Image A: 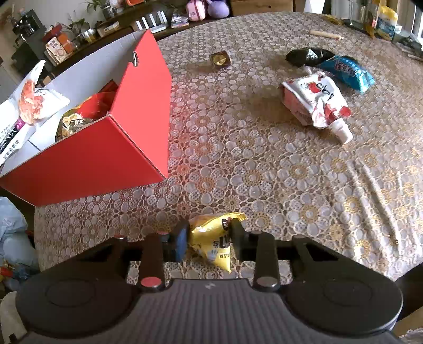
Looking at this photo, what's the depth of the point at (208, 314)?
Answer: 4.4cm
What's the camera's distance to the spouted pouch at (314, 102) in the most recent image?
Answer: 19.1cm
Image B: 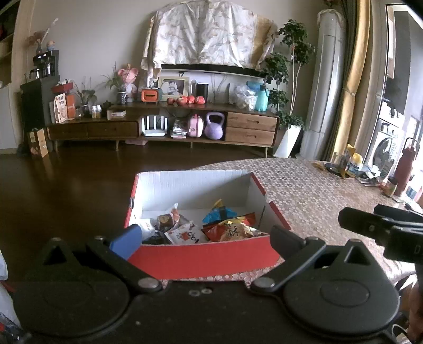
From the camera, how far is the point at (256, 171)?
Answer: 72.5cm
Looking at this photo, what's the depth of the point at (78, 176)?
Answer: 150.3cm
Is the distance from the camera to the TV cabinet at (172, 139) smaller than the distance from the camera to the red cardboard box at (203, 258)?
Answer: nope
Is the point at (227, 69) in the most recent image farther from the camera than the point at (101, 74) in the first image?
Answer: yep
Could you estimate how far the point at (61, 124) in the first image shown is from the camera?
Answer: 16.0cm
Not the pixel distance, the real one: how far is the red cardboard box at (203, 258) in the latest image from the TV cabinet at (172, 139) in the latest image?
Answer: 170.7cm
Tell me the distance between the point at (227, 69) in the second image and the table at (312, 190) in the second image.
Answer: 164.2cm
